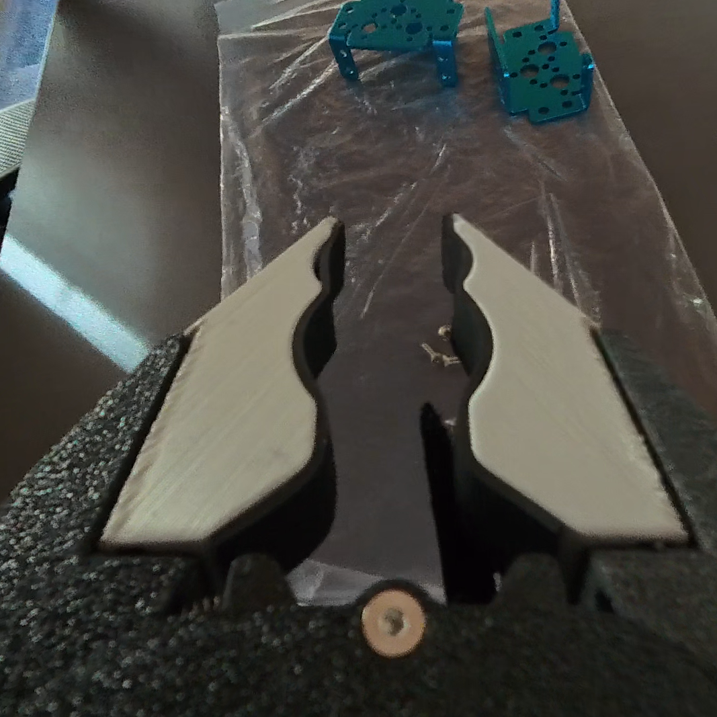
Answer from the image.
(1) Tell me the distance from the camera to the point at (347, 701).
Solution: about 5.2 cm
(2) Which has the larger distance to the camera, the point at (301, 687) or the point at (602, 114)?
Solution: the point at (602, 114)
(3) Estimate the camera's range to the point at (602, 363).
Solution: about 8.5 cm
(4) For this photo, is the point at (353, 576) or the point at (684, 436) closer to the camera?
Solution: the point at (684, 436)
